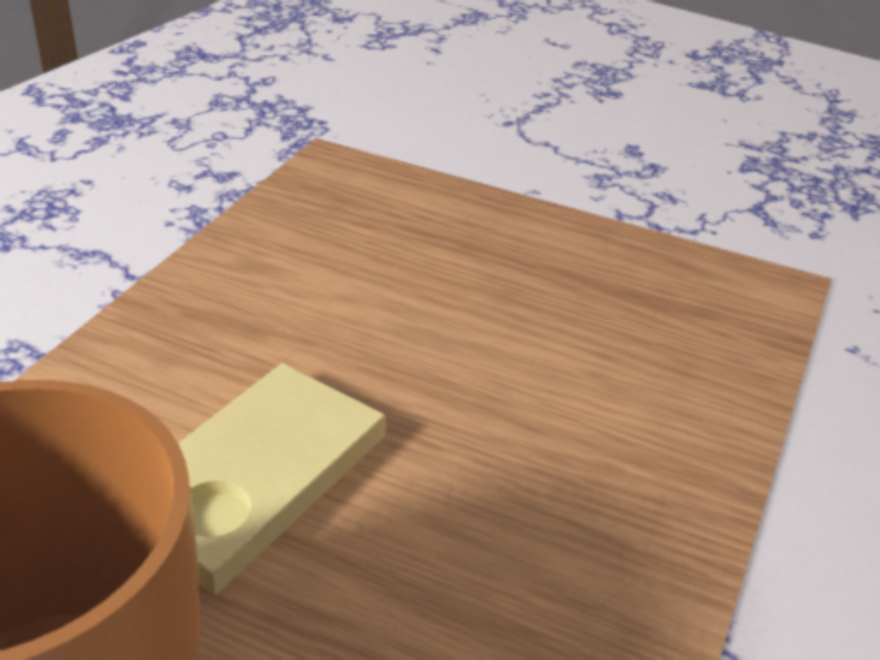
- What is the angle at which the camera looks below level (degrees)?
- 38 deg
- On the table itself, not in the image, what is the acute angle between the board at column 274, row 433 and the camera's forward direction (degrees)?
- 31 deg
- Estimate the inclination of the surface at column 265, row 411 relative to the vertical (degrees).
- 90 deg
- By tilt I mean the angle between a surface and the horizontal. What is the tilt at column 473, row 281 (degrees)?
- 0 deg
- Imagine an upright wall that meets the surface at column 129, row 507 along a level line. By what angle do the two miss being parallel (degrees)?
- 4 deg
